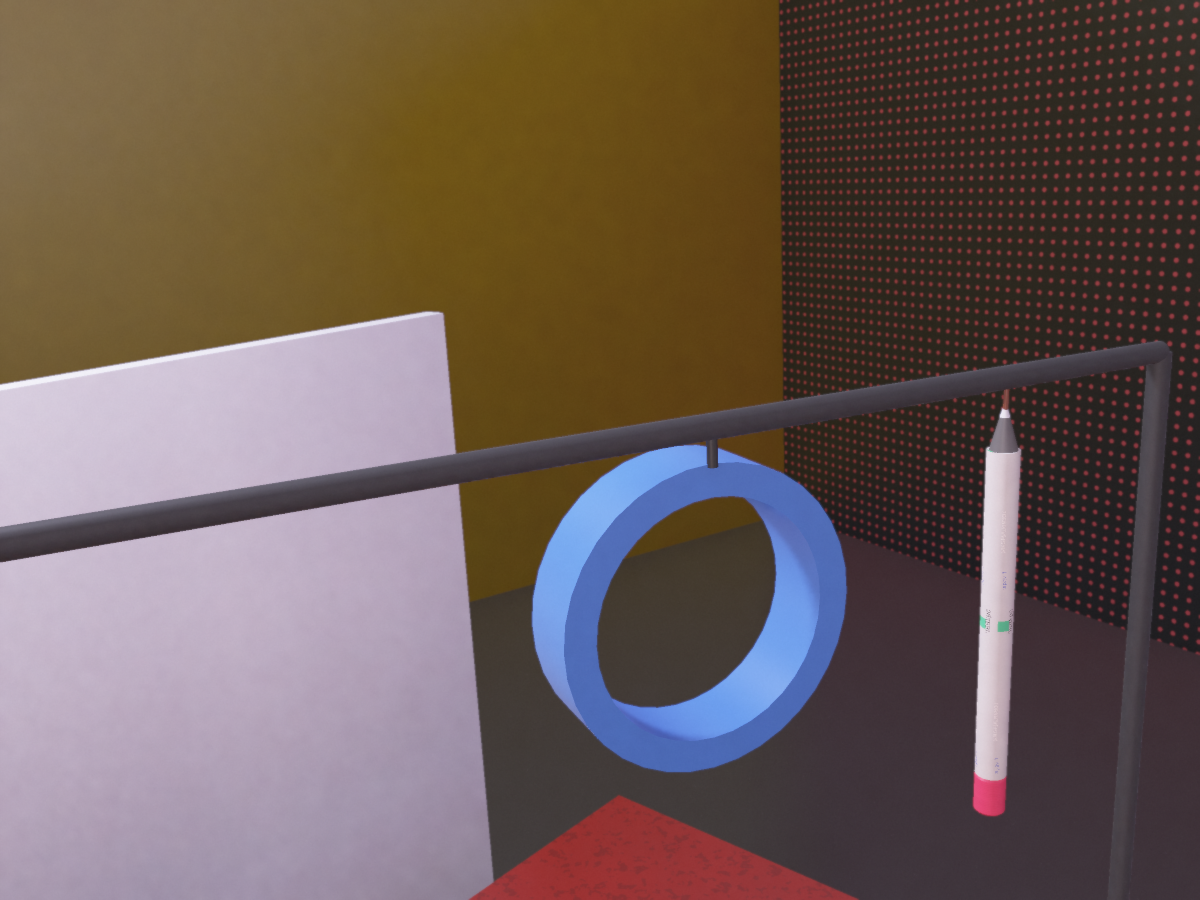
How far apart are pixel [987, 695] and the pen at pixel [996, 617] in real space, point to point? The vector from pixel [987, 695] to the pen at pixel [996, 617] has a length of 0.03 meters.
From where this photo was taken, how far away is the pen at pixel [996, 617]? The pen at pixel [996, 617] appears at a camera distance of 0.37 meters.
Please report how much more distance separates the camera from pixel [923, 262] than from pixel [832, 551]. The depth gap between pixel [832, 551] and the farther pixel [923, 262] is 3.24 meters.
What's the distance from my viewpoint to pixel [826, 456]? The depth of pixel [826, 456] is 4.13 meters.
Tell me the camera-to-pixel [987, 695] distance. Pixel [987, 695] has a depth from the camera of 0.38 meters.
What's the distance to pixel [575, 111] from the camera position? Pixel [575, 111] appears at a camera distance of 3.55 meters.
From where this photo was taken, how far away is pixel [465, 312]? The range from the camera to pixel [465, 312] is 3.47 meters.
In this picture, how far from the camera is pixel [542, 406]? Relative to the camera, pixel [542, 406] sits at a depth of 3.69 meters.
